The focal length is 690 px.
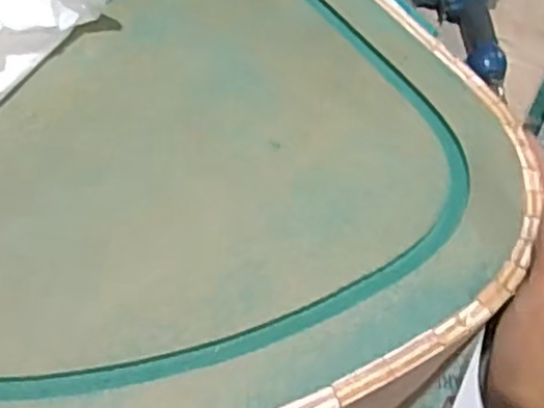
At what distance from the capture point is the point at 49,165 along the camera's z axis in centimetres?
39.3

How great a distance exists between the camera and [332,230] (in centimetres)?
38.1

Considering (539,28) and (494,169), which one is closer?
(494,169)

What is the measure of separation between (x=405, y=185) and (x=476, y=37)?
59.6cm

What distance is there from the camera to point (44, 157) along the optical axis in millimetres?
395

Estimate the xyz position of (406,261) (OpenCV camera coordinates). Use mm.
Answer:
(71, 29, 374)

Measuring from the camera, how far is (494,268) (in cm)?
37.4

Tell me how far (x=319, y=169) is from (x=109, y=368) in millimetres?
155

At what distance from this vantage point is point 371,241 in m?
0.379

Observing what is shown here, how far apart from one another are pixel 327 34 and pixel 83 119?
0.163 metres

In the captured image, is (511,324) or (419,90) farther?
(419,90)

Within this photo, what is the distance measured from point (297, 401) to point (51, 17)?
0.264m

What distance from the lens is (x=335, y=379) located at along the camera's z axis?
1.134 feet

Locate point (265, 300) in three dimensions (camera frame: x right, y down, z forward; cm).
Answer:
(-0.4, 4.9, 36.1)

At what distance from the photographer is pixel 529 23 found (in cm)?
95.6

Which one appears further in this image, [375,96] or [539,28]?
[539,28]

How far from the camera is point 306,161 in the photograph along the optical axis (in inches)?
15.73

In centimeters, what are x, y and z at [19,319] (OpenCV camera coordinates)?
(-12.7, 5.7, 35.2)

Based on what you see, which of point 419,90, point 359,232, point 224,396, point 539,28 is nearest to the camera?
point 224,396

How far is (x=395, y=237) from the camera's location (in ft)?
1.247

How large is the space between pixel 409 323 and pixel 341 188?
0.268 ft

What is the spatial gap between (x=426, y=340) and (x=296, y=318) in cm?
6.5

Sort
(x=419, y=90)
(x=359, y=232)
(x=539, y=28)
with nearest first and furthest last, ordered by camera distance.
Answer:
1. (x=359, y=232)
2. (x=419, y=90)
3. (x=539, y=28)
